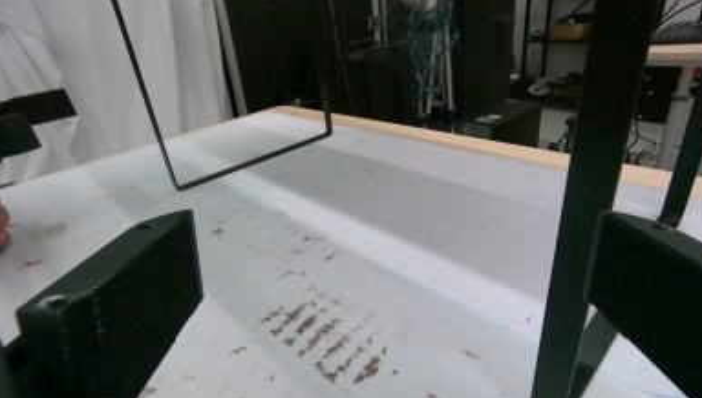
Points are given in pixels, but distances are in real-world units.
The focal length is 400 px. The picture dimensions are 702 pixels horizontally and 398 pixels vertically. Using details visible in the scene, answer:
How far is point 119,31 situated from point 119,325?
1882 mm

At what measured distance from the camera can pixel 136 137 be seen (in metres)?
1.694

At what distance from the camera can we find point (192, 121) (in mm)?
1802

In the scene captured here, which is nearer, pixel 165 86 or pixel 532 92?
pixel 165 86

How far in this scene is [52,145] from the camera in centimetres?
146.4

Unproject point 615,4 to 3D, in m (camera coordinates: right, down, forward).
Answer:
(0.057, -0.042, 0.084)

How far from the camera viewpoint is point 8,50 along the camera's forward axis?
135.1 cm

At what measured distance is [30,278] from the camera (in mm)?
281

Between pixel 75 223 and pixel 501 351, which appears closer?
pixel 501 351

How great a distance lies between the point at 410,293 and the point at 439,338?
0.036m

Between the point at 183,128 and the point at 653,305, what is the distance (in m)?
1.936

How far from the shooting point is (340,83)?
1571 millimetres

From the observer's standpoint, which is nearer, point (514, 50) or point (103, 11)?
point (103, 11)

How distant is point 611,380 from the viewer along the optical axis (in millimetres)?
164

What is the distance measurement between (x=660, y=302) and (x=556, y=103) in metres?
3.144

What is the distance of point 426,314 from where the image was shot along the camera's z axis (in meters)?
0.210

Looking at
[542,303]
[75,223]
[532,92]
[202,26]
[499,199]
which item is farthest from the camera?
[532,92]

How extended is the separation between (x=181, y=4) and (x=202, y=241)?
1.696 metres

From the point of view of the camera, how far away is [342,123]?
0.555 metres

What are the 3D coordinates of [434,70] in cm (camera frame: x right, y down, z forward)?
(47.7, -73.9, 227.1)

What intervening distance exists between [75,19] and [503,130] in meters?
1.678

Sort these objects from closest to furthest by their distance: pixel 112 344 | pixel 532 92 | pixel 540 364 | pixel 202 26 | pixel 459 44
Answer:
pixel 112 344 < pixel 540 364 < pixel 202 26 < pixel 459 44 < pixel 532 92

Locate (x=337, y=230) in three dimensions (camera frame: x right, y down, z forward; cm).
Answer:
(-1.0, 2.4, 29.5)
